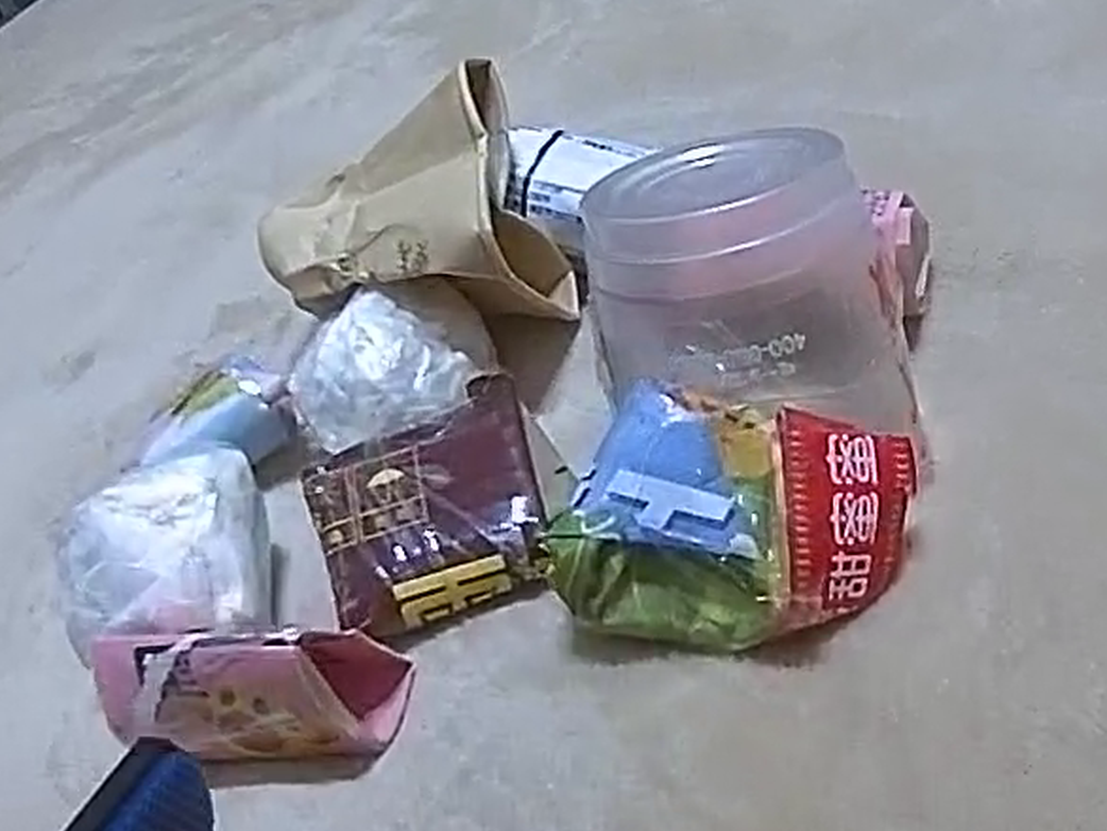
straight-line distance the dark red plastic-wrapped packet seen at [437, 514] to the pink packet seen at [280, 694]: 5.7cm
the dark red plastic-wrapped packet seen at [437, 514] est. width: 5.2cm
lens-to-pink packet seen at [280, 694] distance: 21.4cm
